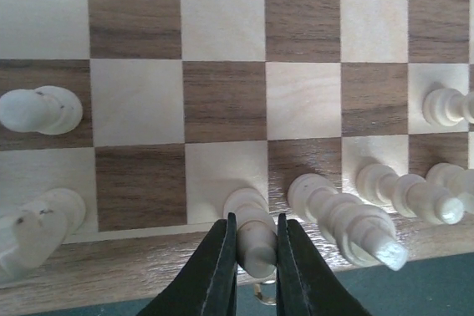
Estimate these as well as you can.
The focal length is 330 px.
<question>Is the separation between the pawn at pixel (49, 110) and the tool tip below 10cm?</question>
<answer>yes</answer>
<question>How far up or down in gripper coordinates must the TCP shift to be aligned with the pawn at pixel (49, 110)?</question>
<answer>up 3.5cm</answer>
